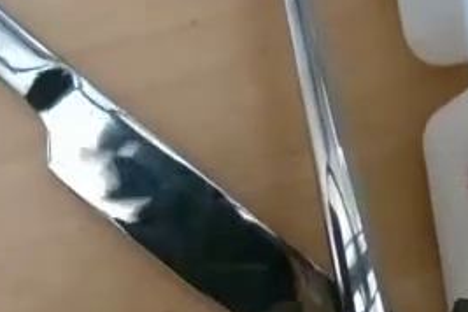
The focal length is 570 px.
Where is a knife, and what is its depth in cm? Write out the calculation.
Position in the image: (116, 165)
Edge pixels: (54, 171), (111, 102)
Apparent size = sqrt((111 - 54)**2 + (171 - 102)**2) = 89 px
Actual size ~ 1.8 cm
Distance from the camera = focal length * actual size / apparent size = 570 * 1.8 / 89 = 11.5 cm
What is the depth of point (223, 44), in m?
0.13
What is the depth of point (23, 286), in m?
0.12
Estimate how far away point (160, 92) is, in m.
0.12
